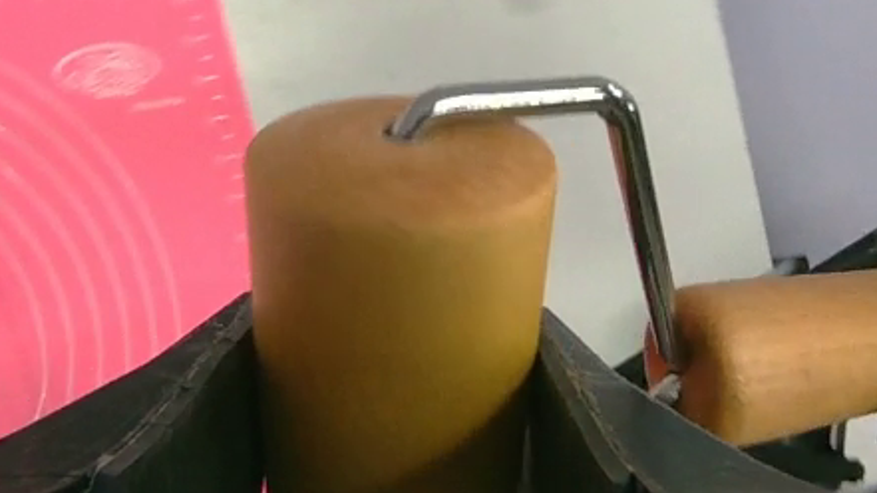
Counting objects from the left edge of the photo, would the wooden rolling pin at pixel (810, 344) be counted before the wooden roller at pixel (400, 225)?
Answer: no
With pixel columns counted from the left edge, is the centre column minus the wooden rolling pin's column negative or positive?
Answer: negative
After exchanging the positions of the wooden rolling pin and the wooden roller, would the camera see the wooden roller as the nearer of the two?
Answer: no
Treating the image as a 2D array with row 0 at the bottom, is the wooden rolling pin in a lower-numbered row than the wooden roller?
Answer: yes
